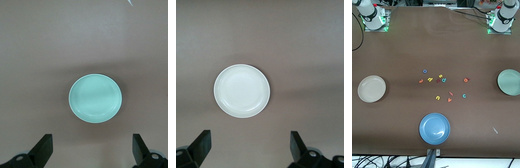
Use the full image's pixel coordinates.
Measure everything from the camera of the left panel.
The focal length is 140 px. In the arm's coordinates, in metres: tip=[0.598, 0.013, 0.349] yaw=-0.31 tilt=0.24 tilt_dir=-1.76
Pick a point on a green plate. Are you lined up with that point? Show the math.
Green plate: at (95, 98)
Where the gripper would land: (95, 71)
Error right in the picture ≈ -0.005 m
Error up in the picture ≈ -0.103 m
Picture right, in the arm's axes = (cos(yaw), sin(yaw)) = (cos(-0.31), sin(-0.31)) = (0.952, -0.305)
Picture up, in the arm's axes = (-sin(yaw), cos(yaw)) = (0.305, 0.952)
Move = error right × picture right + error up × picture up = -0.005 × (0.952, -0.305) + (-0.103) × (0.305, 0.952) = (-0.036, -0.097) m
Goal = tip + move = (0.598, 0.013) + (-0.036, -0.097) = (0.562, -0.084) m
Distance to move = √((-0.036)² + (-0.097)²) = 0.103 m
Lined up (within 0.02 m)? 0.103 ≥ 0.02, so no
